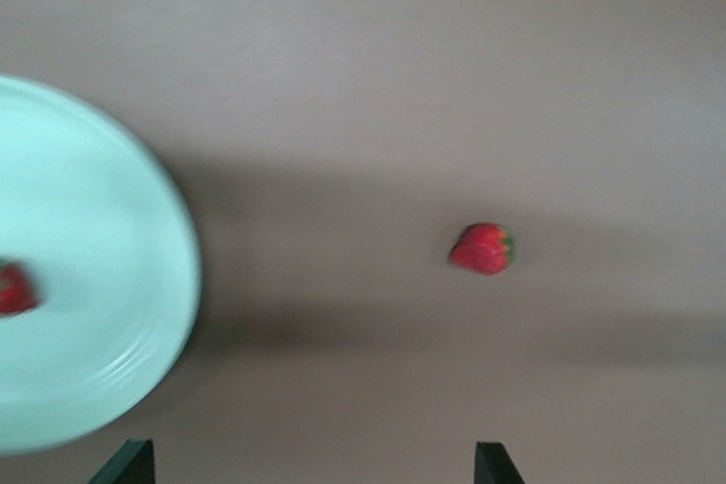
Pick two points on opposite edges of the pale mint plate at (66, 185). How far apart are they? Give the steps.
Physical size ≈ 19.4 cm
Edge pixels: (49, 88), (49, 446)
Size in pixels = 446 − 88 = 358 px
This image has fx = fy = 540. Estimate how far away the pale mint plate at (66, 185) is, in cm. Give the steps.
Depth = focal length × physical size / size in pixels = 540 × 19.4 / 358 = 29.3 cm
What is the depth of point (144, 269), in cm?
30.0
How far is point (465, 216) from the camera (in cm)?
34.6
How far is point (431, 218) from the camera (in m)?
0.342
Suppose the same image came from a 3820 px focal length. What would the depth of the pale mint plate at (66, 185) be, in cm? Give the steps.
Depth = focal length × physical size / size in pixels = 3820 × 19.4 / 358 = 207.0 cm
